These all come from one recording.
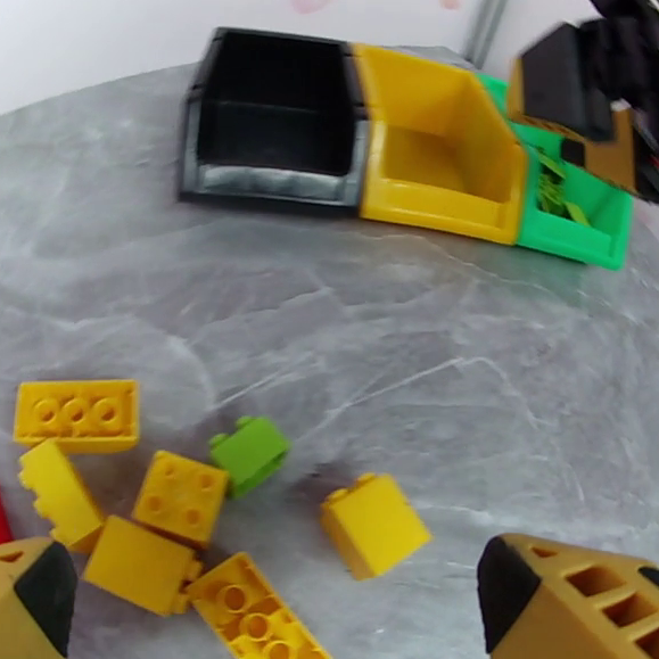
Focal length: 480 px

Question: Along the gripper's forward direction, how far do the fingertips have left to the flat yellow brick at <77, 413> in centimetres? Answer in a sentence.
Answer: The gripper's remaining advance to be level with the flat yellow brick at <77, 413> is 12.1 cm.

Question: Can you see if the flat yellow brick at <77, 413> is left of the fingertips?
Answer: Yes.

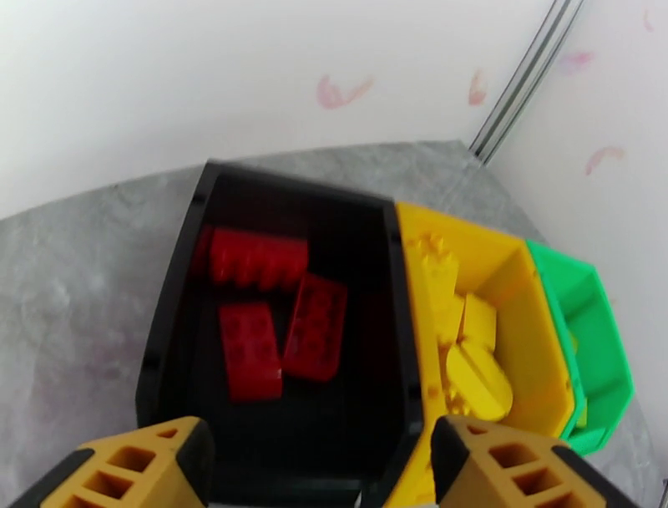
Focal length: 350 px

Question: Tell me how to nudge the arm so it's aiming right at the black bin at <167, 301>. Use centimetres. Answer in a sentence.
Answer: Aiming the tool tip at the black bin at <167, 301> without moving forward requires 6.9 cm to the left and 0.6 cm up.

